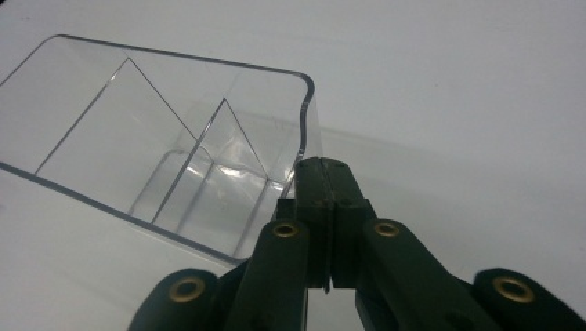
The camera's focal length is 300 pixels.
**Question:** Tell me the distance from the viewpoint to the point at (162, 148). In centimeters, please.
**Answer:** Around 22.5cm

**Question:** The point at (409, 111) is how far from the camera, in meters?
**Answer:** Around 0.200m

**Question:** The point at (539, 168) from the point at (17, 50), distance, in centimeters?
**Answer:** Around 48.1cm

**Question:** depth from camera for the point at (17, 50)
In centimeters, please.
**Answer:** Around 32.3cm

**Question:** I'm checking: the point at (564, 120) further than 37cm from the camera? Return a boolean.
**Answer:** False

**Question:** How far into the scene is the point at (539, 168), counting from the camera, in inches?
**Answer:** Around 6.6in

